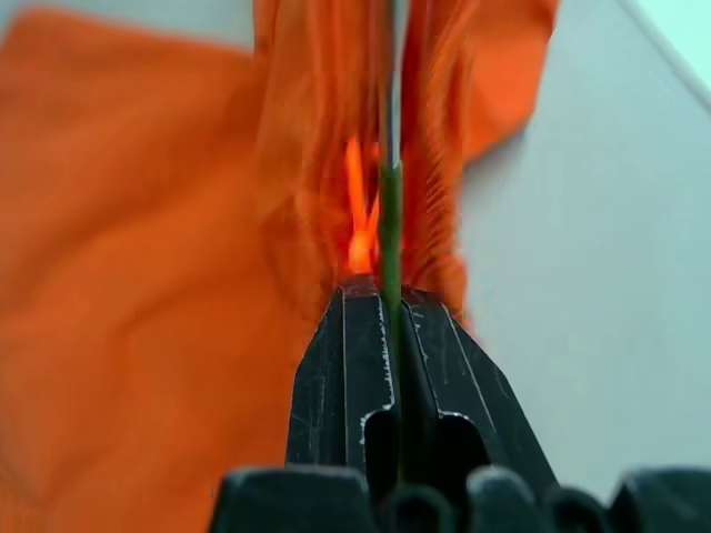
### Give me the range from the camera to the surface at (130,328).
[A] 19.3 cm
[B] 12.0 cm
A

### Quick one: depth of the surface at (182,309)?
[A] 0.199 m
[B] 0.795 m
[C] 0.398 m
A

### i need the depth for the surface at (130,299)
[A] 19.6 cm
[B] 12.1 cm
A

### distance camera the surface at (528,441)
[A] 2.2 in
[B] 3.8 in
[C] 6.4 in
A

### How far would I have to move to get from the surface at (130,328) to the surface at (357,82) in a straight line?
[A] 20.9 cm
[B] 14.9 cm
B

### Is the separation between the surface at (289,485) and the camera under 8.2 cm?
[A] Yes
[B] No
A

